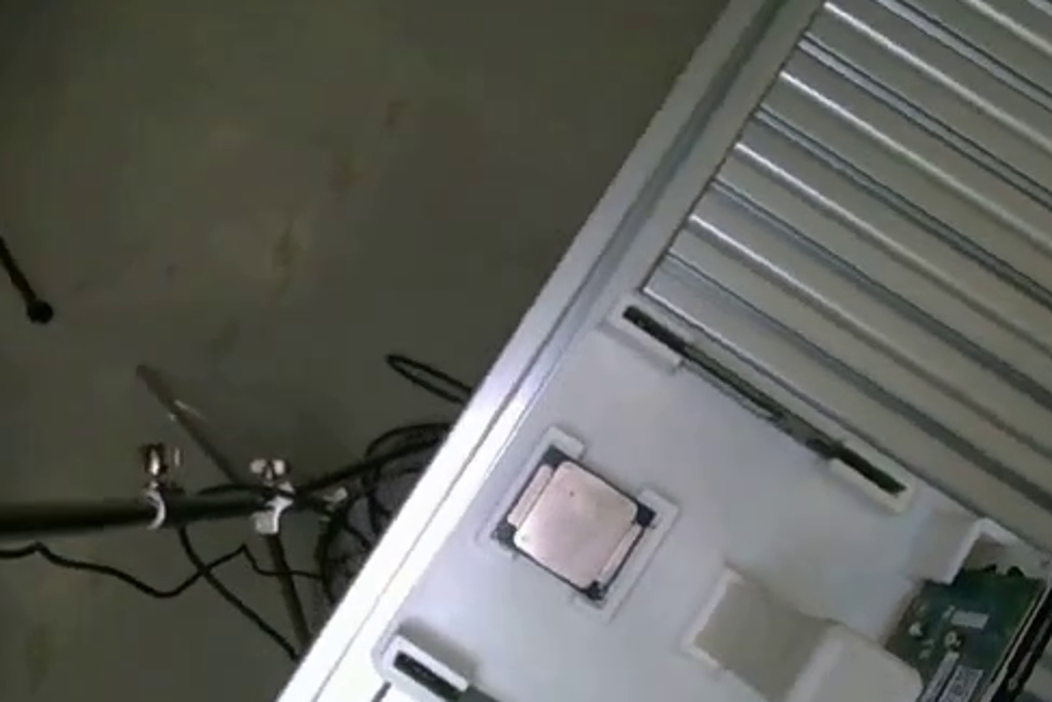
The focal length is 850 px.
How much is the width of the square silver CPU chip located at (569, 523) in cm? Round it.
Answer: roughly 5cm
